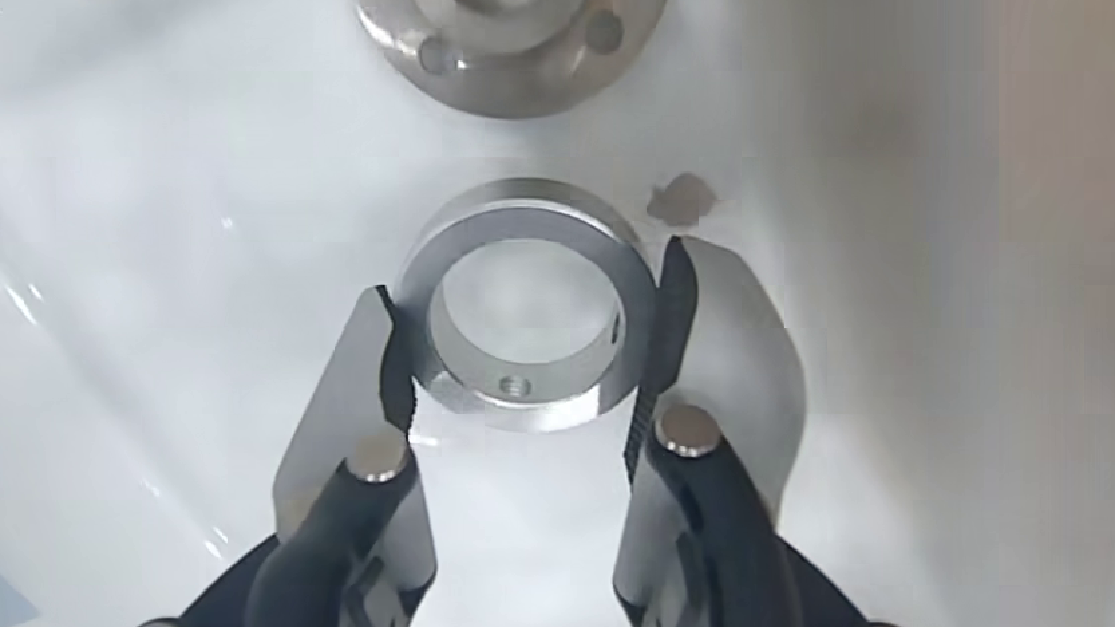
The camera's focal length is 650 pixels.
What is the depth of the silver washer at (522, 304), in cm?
12.3
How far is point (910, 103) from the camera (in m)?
0.126
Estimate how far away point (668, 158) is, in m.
0.134
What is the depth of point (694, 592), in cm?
7.2
